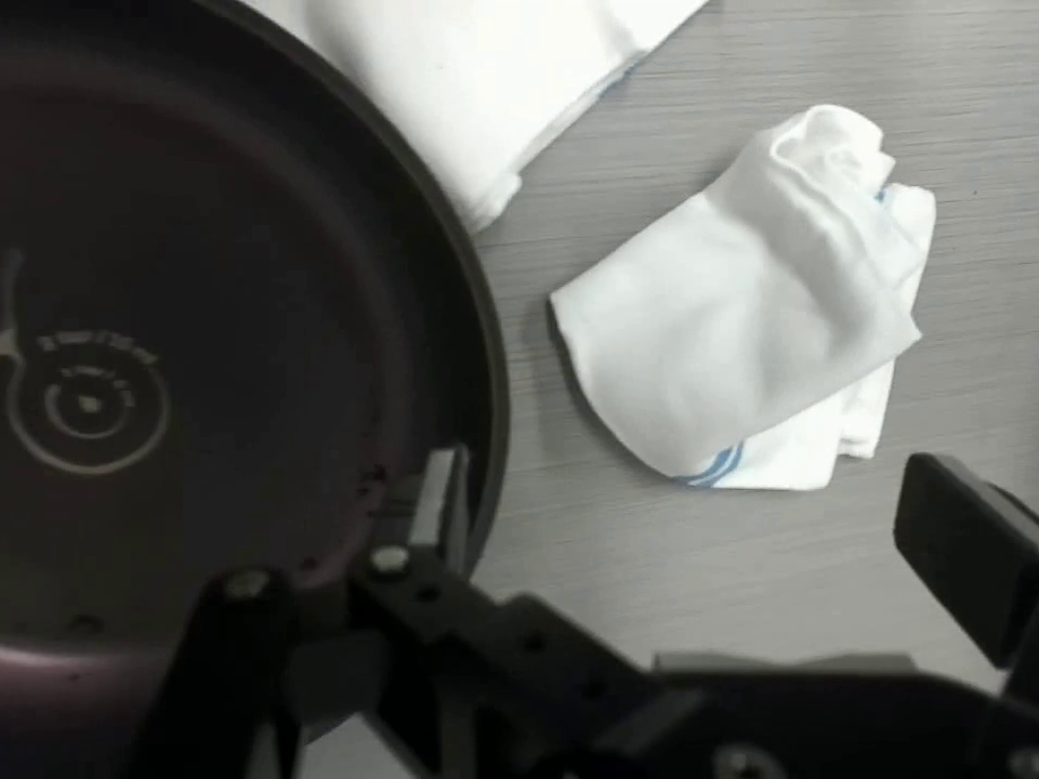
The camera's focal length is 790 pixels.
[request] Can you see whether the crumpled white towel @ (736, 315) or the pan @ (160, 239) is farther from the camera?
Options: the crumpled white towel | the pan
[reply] the crumpled white towel
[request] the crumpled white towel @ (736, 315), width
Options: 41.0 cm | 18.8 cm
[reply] 18.8 cm
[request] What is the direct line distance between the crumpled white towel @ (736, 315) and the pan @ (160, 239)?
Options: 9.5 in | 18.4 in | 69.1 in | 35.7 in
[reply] 9.5 in
